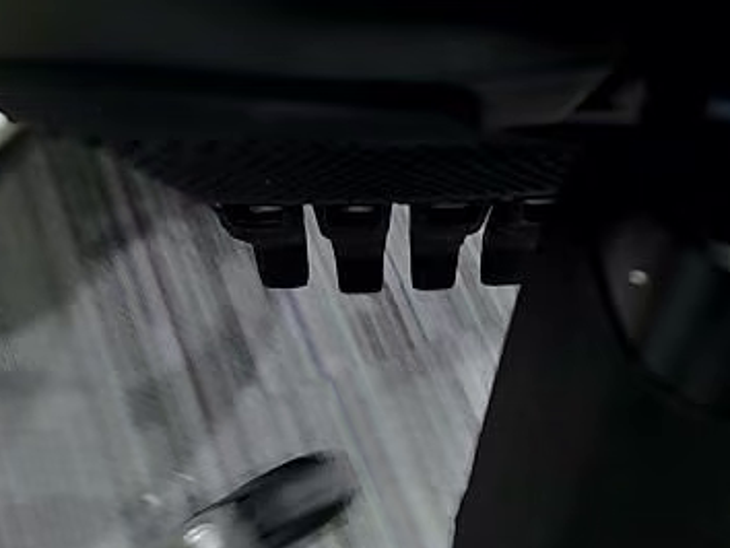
- Assess if the spot at pixel (168,167) is at a larger distance from the camera than the spot at pixel (85,392).
= No.
- Camera distance of the spot at pixel (419,343)? Use inches.
= 27.4
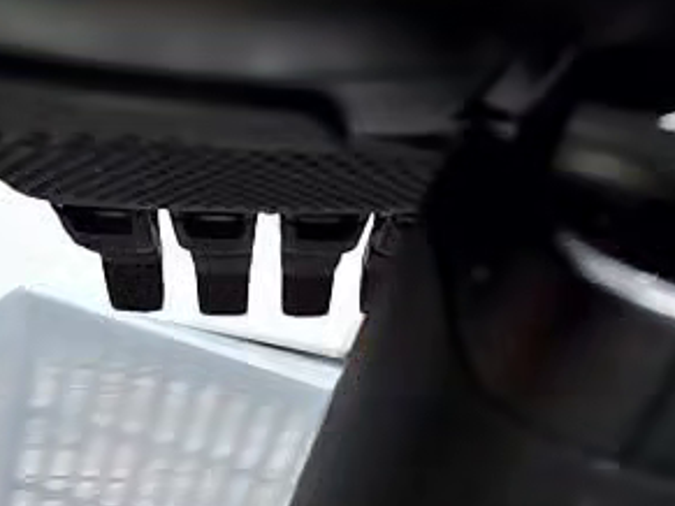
- Camera distance of the spot at pixel (242,135)? Use inches.
= 2.5
